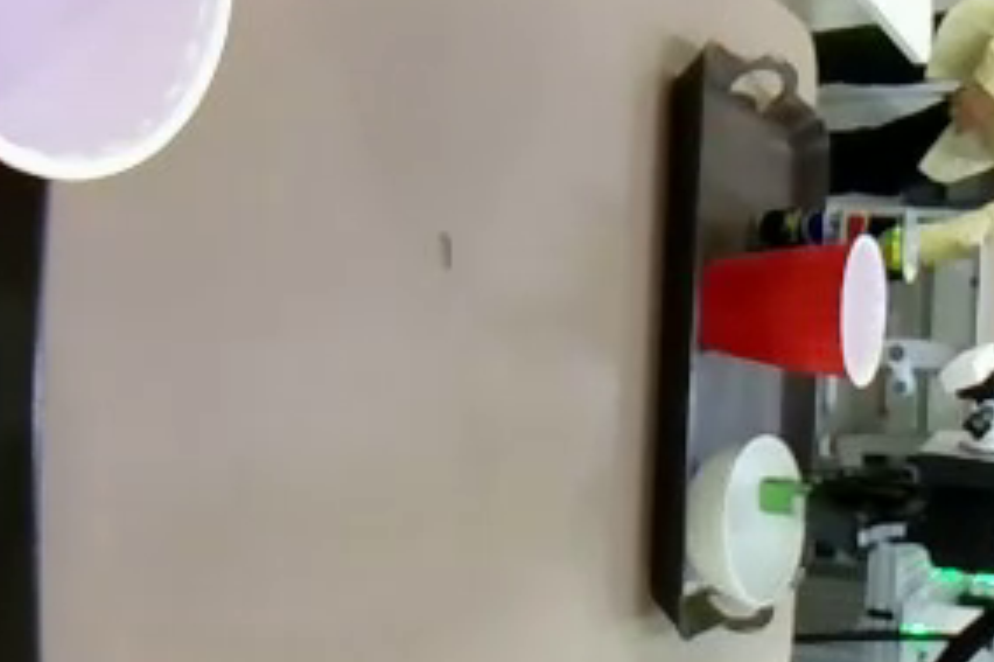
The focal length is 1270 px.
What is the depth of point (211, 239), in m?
0.432
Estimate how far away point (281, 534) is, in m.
0.483
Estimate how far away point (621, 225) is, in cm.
73.6
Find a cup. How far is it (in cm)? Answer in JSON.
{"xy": [803, 306], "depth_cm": 79.5}
